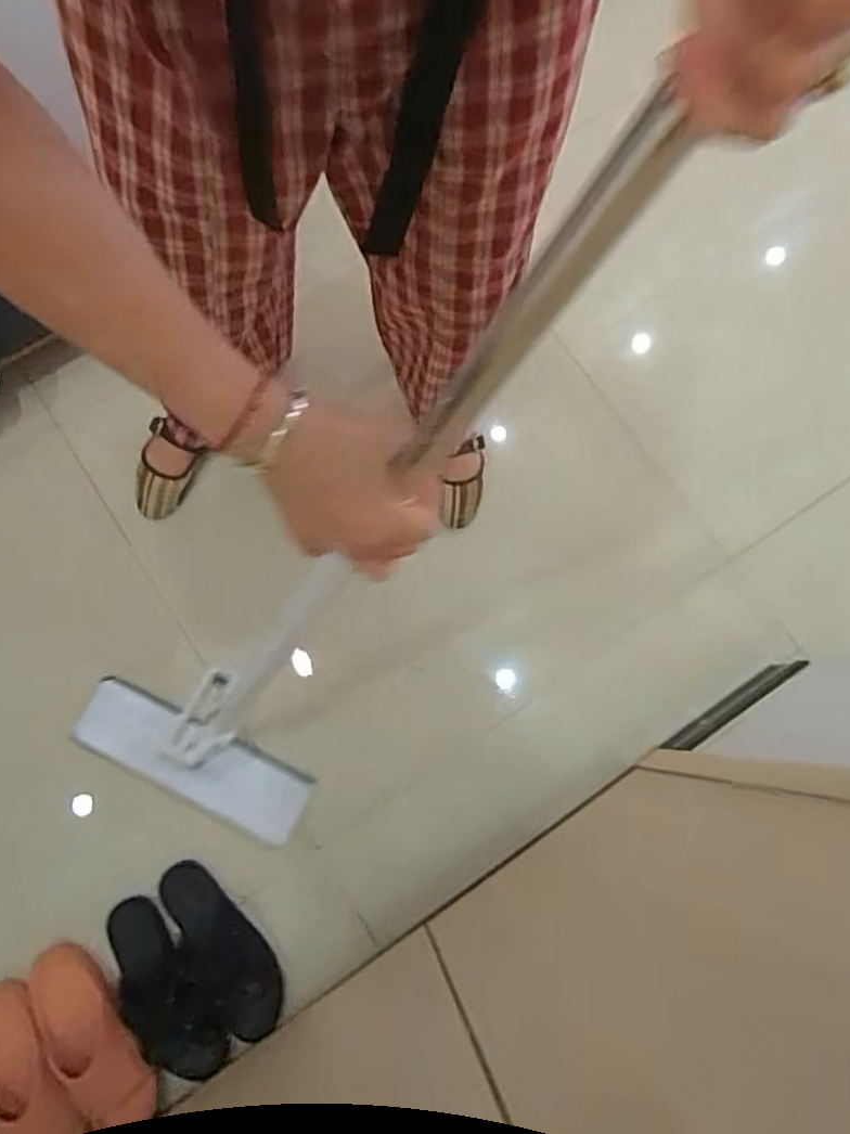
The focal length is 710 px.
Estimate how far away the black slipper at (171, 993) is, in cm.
95.2
